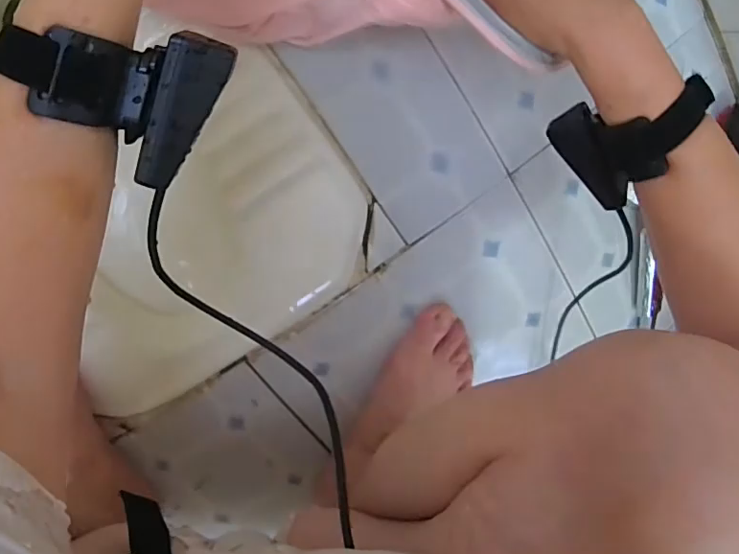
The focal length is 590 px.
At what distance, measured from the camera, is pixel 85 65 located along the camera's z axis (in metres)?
0.198

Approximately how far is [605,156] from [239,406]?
403 mm

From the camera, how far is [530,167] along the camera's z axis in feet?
1.765

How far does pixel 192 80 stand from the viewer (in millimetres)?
231

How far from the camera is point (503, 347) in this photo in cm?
60.5

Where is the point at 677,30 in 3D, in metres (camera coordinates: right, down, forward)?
(0.332, -0.243, 0.520)

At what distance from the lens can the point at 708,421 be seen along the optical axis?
0.577ft

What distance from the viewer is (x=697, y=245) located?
11.81 inches

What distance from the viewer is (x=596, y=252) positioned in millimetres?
586

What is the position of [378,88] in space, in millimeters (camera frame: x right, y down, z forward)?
(9, -158, 479)

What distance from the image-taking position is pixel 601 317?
0.621 m

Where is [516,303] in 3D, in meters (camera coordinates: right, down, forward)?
(0.150, 0.030, 0.592)

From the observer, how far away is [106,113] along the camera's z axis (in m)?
0.215

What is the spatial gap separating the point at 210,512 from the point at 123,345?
0.763 feet
